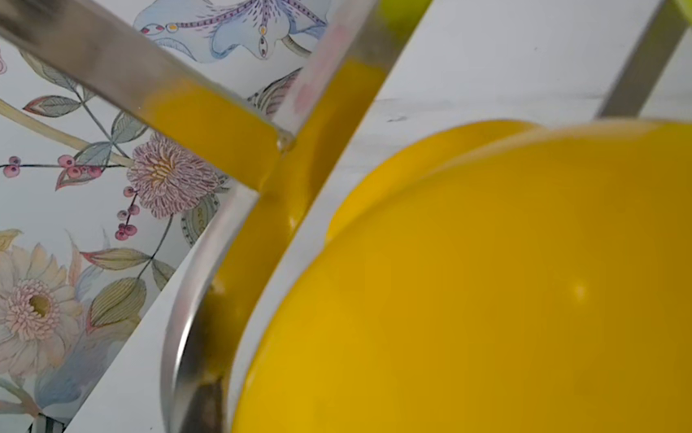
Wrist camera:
From this vantage point, how far off is the spot at (34, 245)? Measure in centimeters. Round it. Answer: 48 cm
Which has the larger distance to the camera, the spot at (279, 150) or the spot at (73, 290)? Answer: the spot at (73, 290)
Depth ordering question: the spot at (364, 64) in front of the spot at (56, 308) relative to the camera? True or false? Answer: true
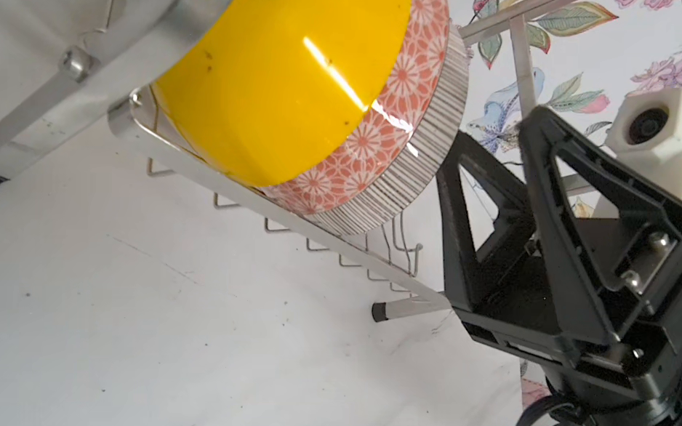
From this vantage point, how far off is the spot at (635, 129)? Measure in centimeters. Round it. Answer: 26 cm
Which has the larger distance to the camera, the spot at (334, 72) or the spot at (117, 306)? Answer: the spot at (117, 306)
Depth ordering question: the spot at (126, 65) in front of the spot at (157, 219) relative to the camera? True or false? Answer: true
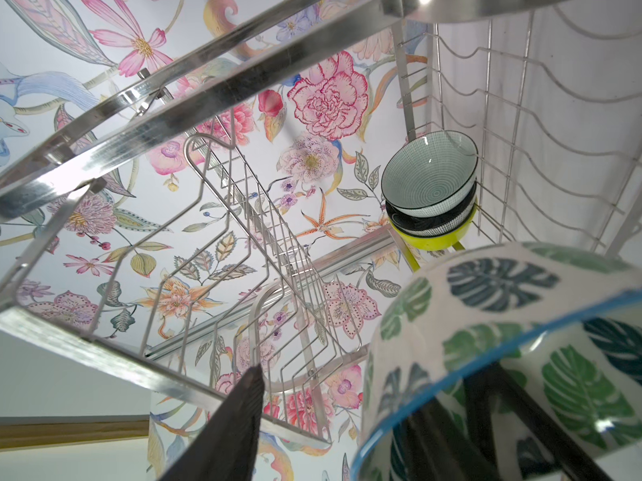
From this vantage point, how far off is the spot at (296, 122)? Measure in centimeters. Round it. Answer: 46 cm
Which has the larger distance to the camera, the spot at (314, 125) or the spot at (105, 35)? Answer: the spot at (314, 125)
Depth ordering question: the spot at (28, 31) in front of the spot at (616, 403) relative to the camera? True or false? Answer: false
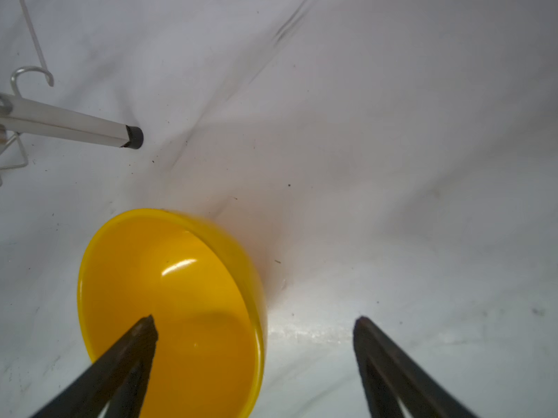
From this vantage point, how far off is the spot at (525, 64)? Measure in centimeters. Round it. Answer: 11 cm
Which has the larger distance to the camera, the spot at (220, 142) or the spot at (124, 349)? Answer: the spot at (220, 142)
Depth ordering question: the spot at (38, 353) in front of the spot at (5, 123) relative to the camera? True or false? Answer: false
